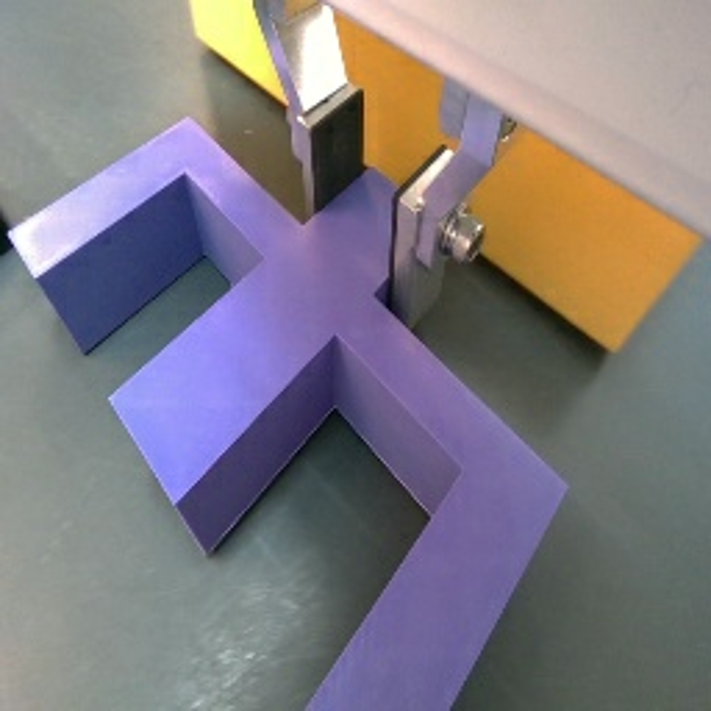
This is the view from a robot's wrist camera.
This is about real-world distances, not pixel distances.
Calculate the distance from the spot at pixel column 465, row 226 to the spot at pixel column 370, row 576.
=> ~80 mm.
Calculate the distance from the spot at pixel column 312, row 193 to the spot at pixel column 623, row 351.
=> ~124 mm.
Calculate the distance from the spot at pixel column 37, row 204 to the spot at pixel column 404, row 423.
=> ~169 mm.
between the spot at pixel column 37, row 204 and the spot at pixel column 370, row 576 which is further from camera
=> The spot at pixel column 37, row 204.
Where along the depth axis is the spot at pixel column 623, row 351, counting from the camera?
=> ~162 mm.
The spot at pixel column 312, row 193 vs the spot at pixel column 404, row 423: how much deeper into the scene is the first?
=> ~25 mm.
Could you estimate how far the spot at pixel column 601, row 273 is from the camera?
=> ~143 mm.
